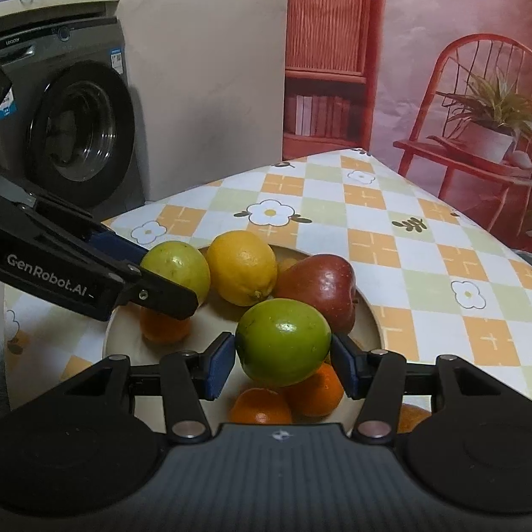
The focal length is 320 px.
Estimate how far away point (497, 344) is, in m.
0.228
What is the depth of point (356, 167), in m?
0.476
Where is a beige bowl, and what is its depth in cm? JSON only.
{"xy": [218, 316], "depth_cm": 23.9}
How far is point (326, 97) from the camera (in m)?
0.647
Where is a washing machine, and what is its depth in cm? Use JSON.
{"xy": [60, 135], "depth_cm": 79.8}
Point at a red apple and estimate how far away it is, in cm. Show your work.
Location: (321, 280)
Edges: (291, 267), (354, 305)
Size in the image = √((354 − 291)² + (305 − 267)²) = 74 px
Physical size ≈ 5.0 cm
Depth = focal length × physical size / size in the image = 320 × 5.0 / 74 = 21.6 cm
